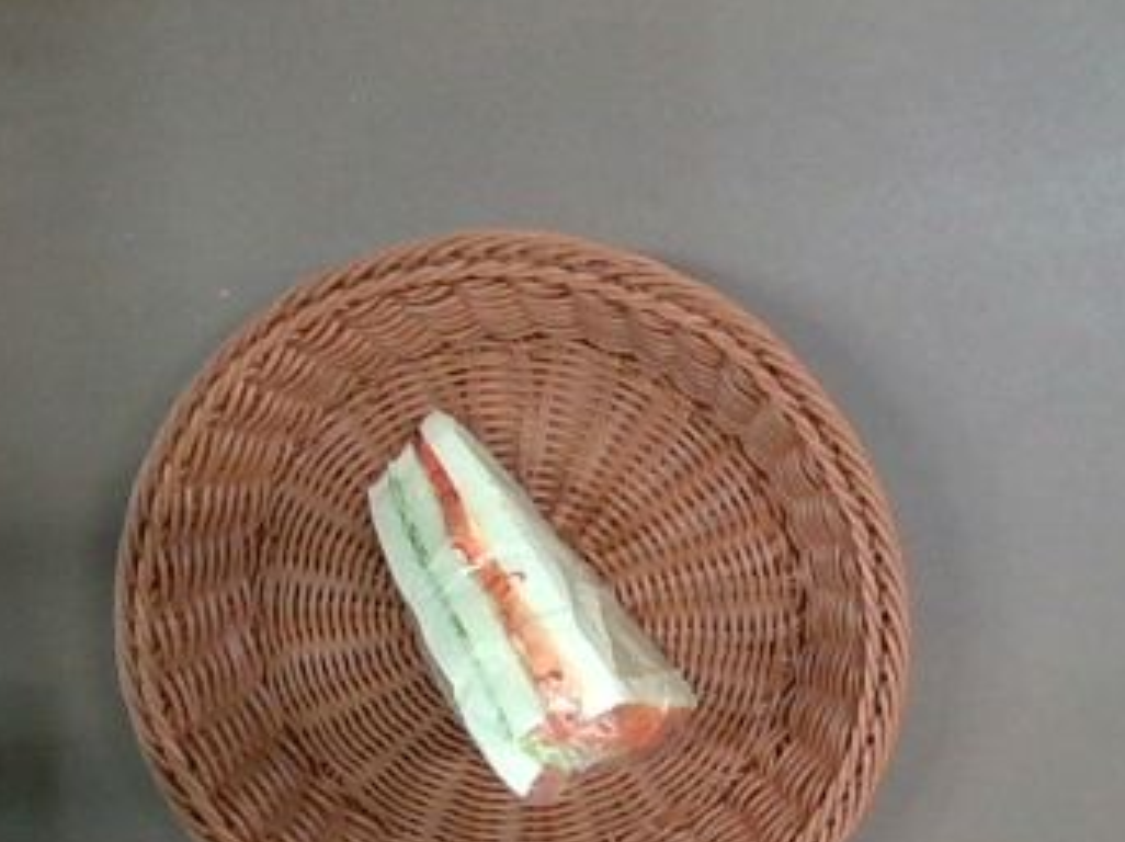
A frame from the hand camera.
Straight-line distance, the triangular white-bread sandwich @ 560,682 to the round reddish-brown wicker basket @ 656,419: 13 cm.
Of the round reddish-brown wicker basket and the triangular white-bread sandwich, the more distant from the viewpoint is the round reddish-brown wicker basket.
